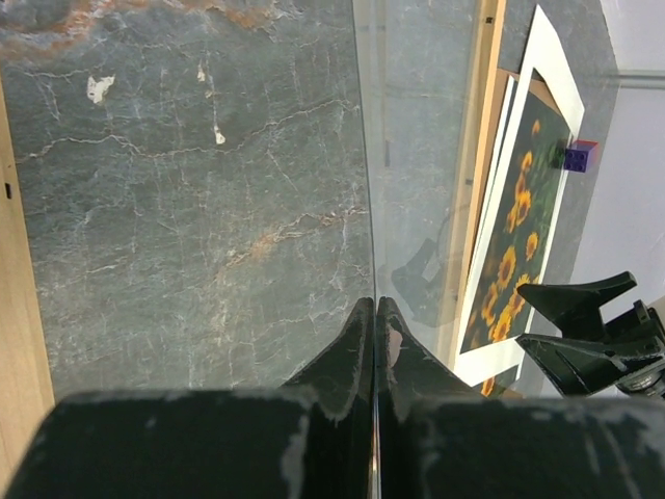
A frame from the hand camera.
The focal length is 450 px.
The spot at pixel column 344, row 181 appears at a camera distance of 0.259m.
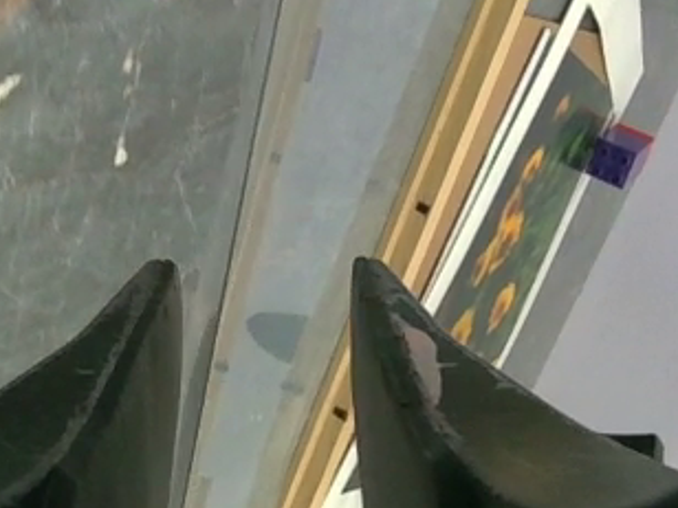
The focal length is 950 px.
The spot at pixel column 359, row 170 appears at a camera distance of 0.363m.
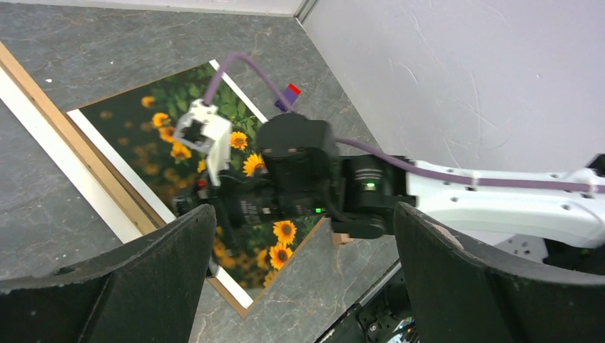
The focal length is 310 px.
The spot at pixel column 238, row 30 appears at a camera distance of 0.736m.
